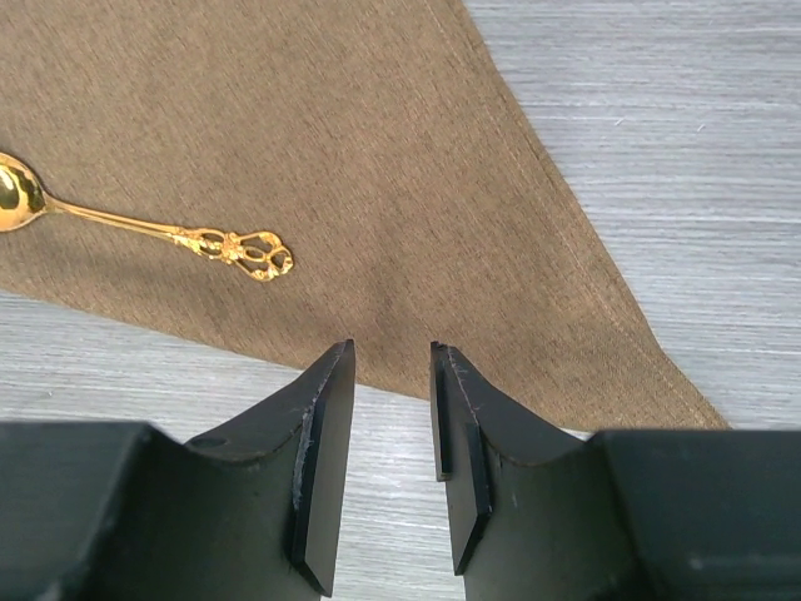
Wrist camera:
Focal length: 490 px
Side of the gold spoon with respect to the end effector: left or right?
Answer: left
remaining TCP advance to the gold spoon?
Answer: 121 mm
